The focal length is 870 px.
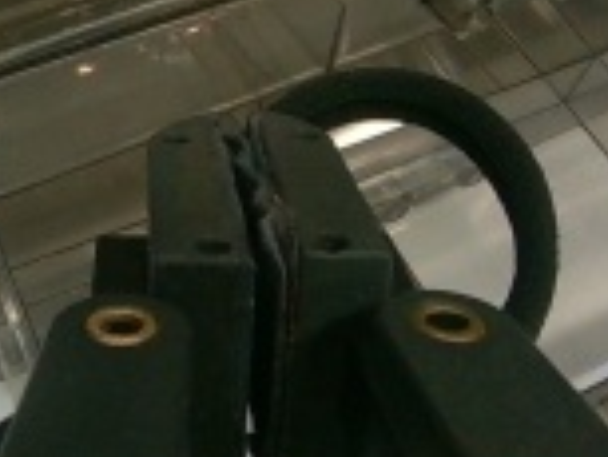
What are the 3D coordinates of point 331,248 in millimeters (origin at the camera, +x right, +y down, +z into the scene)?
(2, 2, 84)

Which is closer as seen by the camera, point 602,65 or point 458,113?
point 458,113

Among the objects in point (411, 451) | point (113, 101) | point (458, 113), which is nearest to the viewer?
point (411, 451)

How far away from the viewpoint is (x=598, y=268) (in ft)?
0.817

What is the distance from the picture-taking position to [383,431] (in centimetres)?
8.0

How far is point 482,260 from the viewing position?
0.243 metres

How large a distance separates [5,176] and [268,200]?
69 millimetres

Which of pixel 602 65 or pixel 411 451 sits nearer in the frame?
pixel 411 451

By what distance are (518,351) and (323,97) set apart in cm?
5.3

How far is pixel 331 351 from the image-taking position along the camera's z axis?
8.3 cm

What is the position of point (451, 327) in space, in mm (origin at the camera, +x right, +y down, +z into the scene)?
(12, 9, 80)

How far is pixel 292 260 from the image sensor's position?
0.082m

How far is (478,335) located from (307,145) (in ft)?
0.108

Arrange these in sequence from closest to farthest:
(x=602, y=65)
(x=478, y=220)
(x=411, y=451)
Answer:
1. (x=411, y=451)
2. (x=602, y=65)
3. (x=478, y=220)

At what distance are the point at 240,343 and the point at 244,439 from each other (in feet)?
0.034

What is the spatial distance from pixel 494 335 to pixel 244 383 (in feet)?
0.075

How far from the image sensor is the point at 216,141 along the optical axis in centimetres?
10.6

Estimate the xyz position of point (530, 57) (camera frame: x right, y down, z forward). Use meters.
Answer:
(0.056, -0.044, 0.229)

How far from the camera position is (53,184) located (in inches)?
6.05

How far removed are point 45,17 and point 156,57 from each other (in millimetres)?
21

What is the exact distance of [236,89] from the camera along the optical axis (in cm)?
16.3

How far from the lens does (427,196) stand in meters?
0.249
